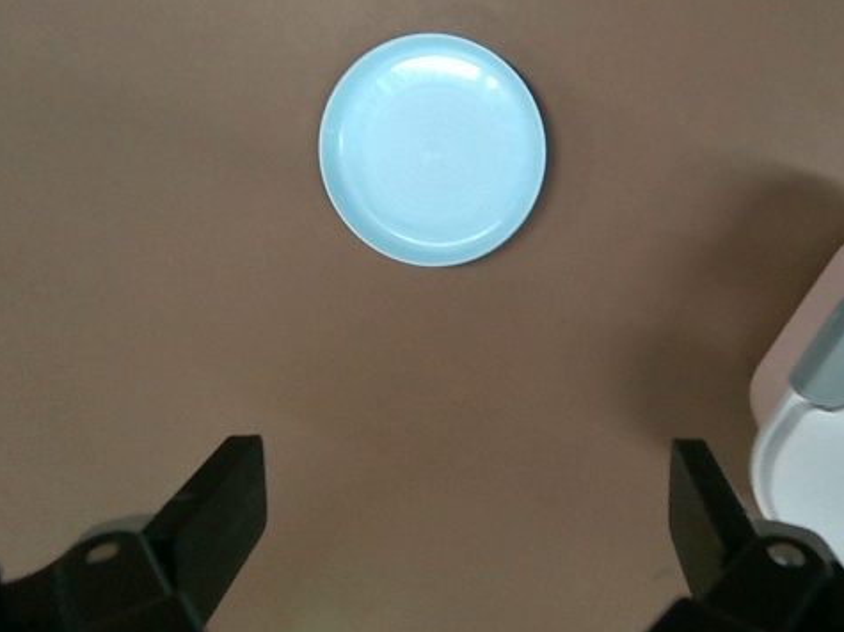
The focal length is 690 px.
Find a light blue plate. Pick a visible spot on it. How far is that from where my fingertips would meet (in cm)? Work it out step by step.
Where the fingertips would meet: at (467, 477), depth ≈ 16.4 cm
Light blue plate: at (430, 134), depth ≈ 55.8 cm
Ahead = object depth − fingertip depth = 55.8 − 16.4 = 39.4 cm
Right of the fingertips ≈ -5.4 cm
Down from the fingertips ≈ -13.0 cm
Straight-line distance = √(ahead² + right² + down²) = √(39.4² + (-5.4)² + (-13.0)²) = 41.8 cm
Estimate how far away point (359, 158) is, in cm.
57.0
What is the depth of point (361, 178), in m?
0.573
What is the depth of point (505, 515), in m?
0.604
